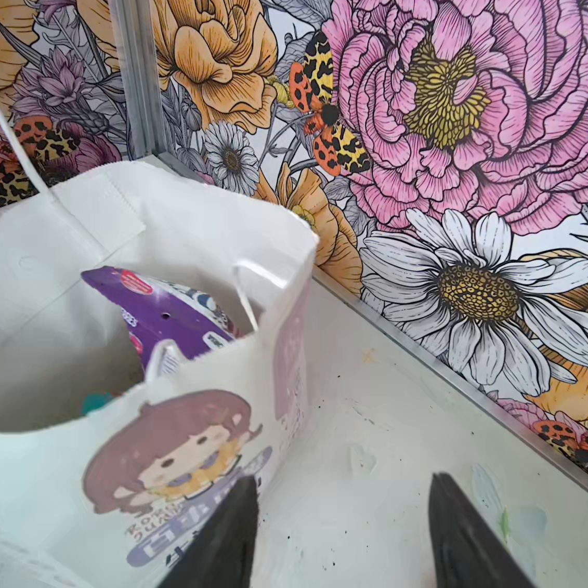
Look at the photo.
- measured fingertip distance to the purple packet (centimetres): 18.4
